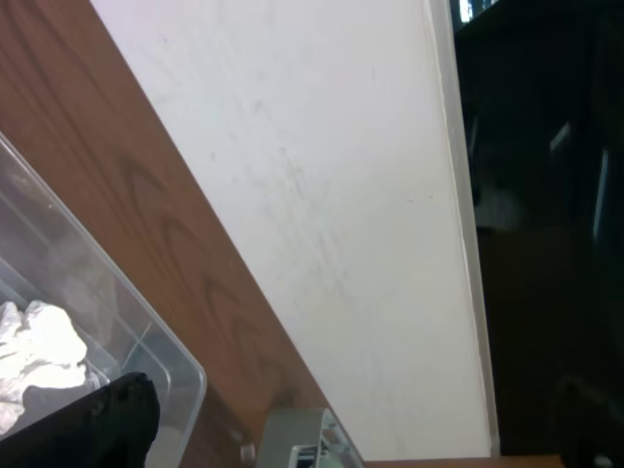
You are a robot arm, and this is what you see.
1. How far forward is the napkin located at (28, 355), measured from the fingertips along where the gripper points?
It's 18.2 centimeters.
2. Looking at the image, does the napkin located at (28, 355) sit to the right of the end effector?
no
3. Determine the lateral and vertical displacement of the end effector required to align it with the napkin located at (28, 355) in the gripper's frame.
Move 24.2 centimeters to the left and 14.5 centimeters down.
